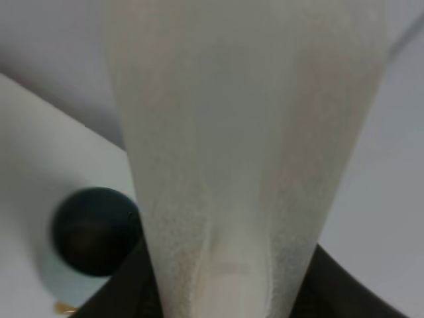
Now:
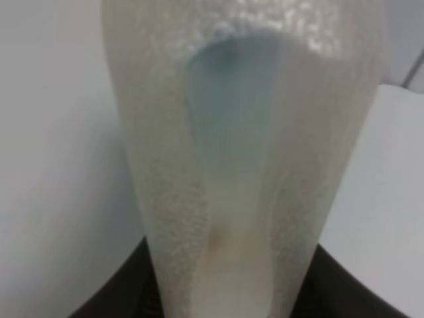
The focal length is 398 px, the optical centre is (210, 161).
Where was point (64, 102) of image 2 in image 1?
out of view
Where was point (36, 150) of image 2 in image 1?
out of view
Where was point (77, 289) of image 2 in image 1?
out of view
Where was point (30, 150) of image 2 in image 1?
out of view
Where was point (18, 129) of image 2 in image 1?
out of view
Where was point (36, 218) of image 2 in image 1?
out of view
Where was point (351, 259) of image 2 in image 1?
out of view
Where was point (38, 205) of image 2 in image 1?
out of view
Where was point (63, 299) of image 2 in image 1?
out of view
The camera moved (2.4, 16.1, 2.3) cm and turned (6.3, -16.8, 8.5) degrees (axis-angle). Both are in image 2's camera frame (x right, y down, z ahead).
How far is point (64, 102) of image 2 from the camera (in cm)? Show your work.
Match in image 1: out of view, so can't triangulate
Estimated depth ≈ 34.1 cm
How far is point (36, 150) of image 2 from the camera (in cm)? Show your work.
Match in image 1: out of view, so can't triangulate
Estimated depth ≈ 30.4 cm
